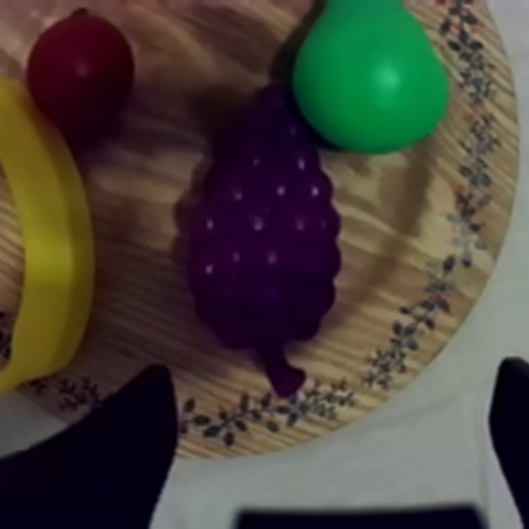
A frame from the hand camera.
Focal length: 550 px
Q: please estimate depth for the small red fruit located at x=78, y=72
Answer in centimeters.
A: 19.7
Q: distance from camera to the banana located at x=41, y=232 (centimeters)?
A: 21.2
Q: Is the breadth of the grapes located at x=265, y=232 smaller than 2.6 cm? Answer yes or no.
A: No
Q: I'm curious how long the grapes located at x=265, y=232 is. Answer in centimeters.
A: 12.6
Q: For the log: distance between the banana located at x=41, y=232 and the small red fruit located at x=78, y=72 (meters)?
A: 0.070
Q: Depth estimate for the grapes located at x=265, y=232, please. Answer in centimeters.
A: 22.2
